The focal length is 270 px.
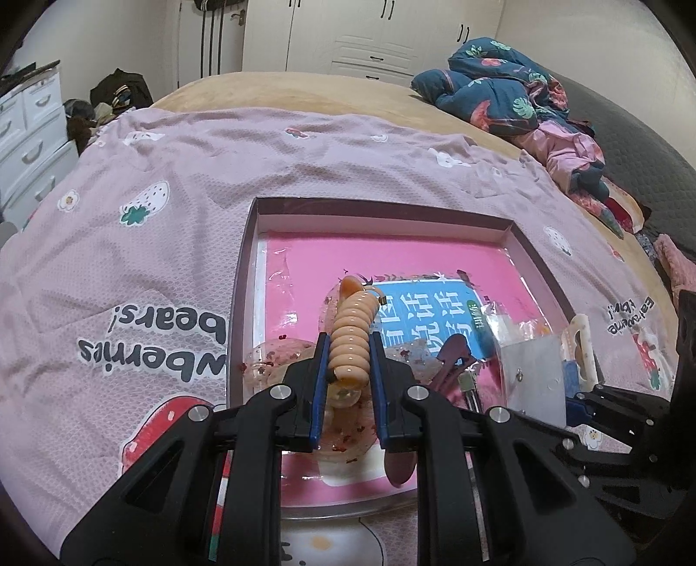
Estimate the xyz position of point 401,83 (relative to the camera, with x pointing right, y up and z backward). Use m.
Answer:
(0.517, 1.866, -2.047)

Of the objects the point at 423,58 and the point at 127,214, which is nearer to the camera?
the point at 127,214

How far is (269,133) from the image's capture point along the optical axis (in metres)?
0.36

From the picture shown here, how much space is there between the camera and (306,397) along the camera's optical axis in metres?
0.08

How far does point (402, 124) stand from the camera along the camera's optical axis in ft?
2.01

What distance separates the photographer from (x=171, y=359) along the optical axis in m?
0.14

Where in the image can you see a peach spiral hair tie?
(349, 333)

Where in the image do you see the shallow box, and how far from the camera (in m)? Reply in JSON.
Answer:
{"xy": [383, 207], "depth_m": 0.249}

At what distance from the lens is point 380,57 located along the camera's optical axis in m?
1.82

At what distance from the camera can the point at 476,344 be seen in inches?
7.91

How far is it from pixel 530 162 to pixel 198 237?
0.81 metres

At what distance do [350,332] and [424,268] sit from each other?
0.510ft

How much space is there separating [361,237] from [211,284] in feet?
0.48

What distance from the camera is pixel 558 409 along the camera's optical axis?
11.0cm

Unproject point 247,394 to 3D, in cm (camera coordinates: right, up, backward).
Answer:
(-5.6, -6.6, -13.3)

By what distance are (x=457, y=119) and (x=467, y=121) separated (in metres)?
0.05

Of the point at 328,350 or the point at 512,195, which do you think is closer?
the point at 328,350

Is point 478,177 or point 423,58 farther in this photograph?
point 423,58

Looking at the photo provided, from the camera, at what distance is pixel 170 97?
625mm
